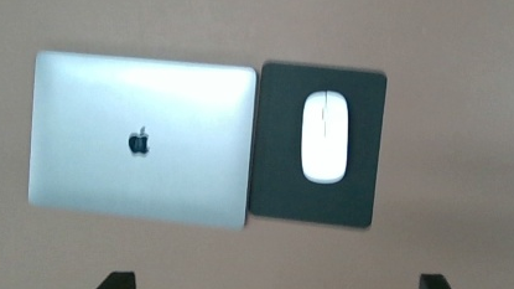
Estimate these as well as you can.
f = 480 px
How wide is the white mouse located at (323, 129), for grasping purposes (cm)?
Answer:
5.9 centimeters
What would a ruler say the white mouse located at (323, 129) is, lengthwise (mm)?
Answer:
117 millimeters
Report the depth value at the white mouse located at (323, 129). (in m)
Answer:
0.616 meters
